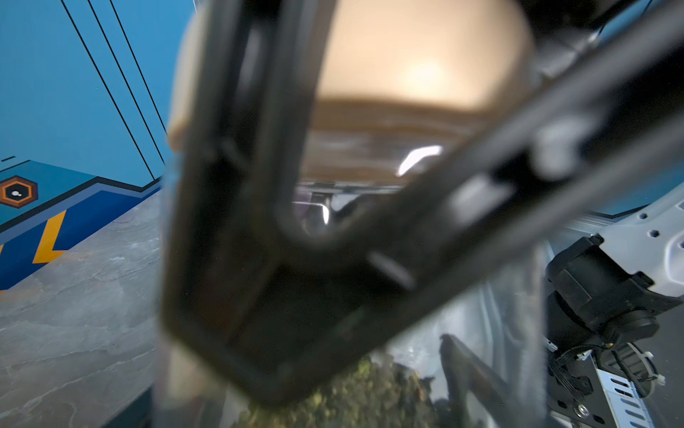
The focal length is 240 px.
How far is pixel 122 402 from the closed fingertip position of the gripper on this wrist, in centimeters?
33.2

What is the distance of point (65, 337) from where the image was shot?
1.038 ft

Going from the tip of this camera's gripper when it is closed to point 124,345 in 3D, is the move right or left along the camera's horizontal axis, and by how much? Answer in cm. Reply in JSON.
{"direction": "left", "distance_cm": 27.4}

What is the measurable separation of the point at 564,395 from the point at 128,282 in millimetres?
613

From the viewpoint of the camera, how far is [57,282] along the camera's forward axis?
14.76 inches

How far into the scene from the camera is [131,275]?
387 mm

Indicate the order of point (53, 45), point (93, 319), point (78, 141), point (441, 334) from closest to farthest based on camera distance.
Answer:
point (441, 334)
point (93, 319)
point (53, 45)
point (78, 141)

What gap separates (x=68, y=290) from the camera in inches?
14.35

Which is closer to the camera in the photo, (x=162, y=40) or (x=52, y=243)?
(x=52, y=243)

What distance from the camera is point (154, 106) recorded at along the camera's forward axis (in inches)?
20.20

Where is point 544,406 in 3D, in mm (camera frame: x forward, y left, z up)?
(276, -243, -212)

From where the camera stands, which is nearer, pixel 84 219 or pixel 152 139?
pixel 84 219

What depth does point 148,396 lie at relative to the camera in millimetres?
70

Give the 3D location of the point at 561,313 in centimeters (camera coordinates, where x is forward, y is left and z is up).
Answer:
(29.7, -28.3, -12.0)

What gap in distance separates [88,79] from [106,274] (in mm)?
310

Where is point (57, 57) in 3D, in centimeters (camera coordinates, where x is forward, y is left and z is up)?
(36.8, 42.7, 22.1)

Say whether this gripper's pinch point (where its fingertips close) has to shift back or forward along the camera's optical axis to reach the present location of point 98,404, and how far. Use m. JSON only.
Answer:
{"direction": "forward", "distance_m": 0.171}

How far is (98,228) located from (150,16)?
404 millimetres

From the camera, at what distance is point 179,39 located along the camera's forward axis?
20.71 inches

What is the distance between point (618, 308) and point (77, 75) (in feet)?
2.58

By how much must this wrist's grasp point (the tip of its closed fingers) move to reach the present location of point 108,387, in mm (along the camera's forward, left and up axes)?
(183, 264, -143)

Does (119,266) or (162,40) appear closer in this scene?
(119,266)

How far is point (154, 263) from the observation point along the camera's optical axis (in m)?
0.40

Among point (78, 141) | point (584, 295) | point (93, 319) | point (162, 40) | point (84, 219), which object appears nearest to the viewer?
point (584, 295)

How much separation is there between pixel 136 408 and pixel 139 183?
606mm

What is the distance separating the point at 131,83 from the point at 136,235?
0.28 meters

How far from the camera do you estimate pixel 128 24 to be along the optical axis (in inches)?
17.17
